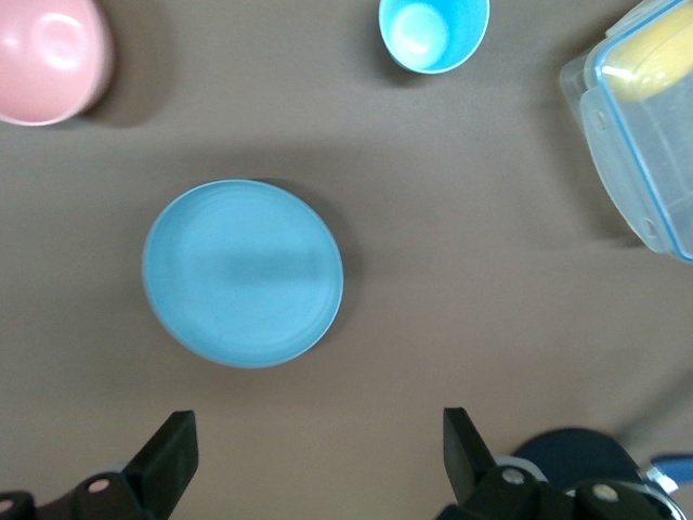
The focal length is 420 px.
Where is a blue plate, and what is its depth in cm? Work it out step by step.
Pixel: (243, 272)
Opposite edges: (142, 274), (343, 274)
Span in the image = 343 - 142 = 201 px
True span ~ 20.6 cm
Distance = focal length * true span / span in the image = 420 * 20.6 / 201 = 43.0 cm
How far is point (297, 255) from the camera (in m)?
0.431
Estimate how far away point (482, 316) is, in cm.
44.8
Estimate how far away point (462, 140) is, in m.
0.393
